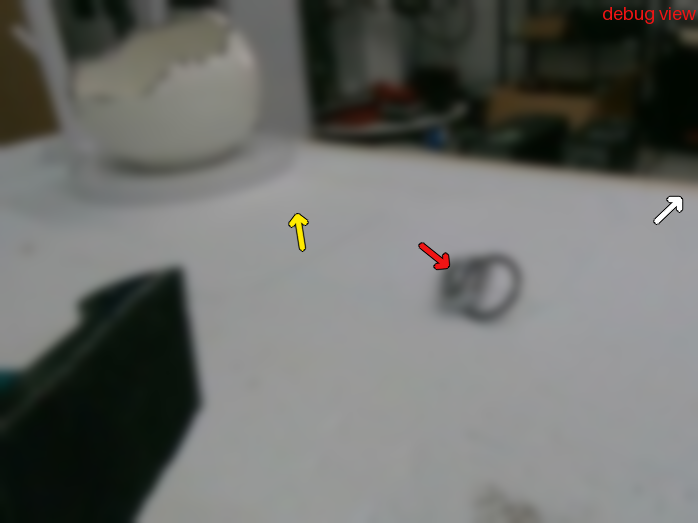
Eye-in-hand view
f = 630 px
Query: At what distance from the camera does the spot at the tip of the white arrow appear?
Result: 352 millimetres
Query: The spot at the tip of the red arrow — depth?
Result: 297 millimetres
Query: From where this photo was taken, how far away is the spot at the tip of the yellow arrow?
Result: 392 millimetres
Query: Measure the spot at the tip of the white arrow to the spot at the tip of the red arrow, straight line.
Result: 164 millimetres
